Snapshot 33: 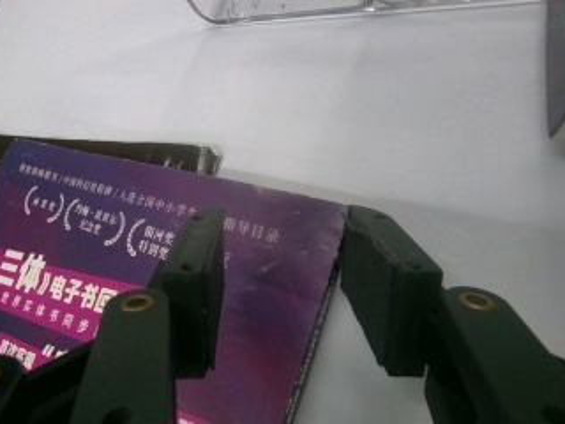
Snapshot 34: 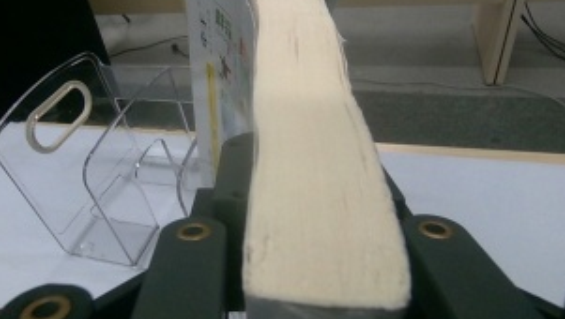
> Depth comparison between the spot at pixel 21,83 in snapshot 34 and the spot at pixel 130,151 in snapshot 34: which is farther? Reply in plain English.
Between the spot at pixel 21,83 in snapshot 34 and the spot at pixel 130,151 in snapshot 34, the more distant from the lens is the spot at pixel 21,83 in snapshot 34.
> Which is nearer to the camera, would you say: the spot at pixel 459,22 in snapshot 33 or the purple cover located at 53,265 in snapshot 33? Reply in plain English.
Of the purple cover located at 53,265 in snapshot 33 and the spot at pixel 459,22 in snapshot 33, the one nearer the lens is the spot at pixel 459,22 in snapshot 33.
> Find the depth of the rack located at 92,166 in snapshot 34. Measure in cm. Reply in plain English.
The picture puts the rack located at 92,166 in snapshot 34 at a depth of 29 cm.
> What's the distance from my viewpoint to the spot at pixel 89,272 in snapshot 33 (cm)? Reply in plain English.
The spot at pixel 89,272 in snapshot 33 has a depth from the camera of 13 cm.
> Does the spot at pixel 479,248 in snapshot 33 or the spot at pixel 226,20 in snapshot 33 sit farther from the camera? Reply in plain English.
From the camera's viewpoint, the farther of the spot at pixel 479,248 in snapshot 33 and the spot at pixel 226,20 in snapshot 33 is the spot at pixel 226,20 in snapshot 33.
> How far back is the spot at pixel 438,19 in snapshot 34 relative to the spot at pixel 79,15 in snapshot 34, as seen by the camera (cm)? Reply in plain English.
The offset in depth of the spot at pixel 438,19 in snapshot 34 relative to the spot at pixel 79,15 in snapshot 34 is 77 cm.
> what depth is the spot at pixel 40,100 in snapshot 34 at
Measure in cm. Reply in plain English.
Seen from the camera, the spot at pixel 40,100 in snapshot 34 lies at a depth of 34 cm.
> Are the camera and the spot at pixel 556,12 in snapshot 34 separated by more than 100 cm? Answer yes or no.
Yes.
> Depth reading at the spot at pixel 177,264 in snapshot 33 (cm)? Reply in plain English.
Seen from the camera, the spot at pixel 177,264 in snapshot 33 lies at a depth of 7 cm.
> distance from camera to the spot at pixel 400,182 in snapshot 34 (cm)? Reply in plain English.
The spot at pixel 400,182 in snapshot 34 is at a depth of 40 cm.
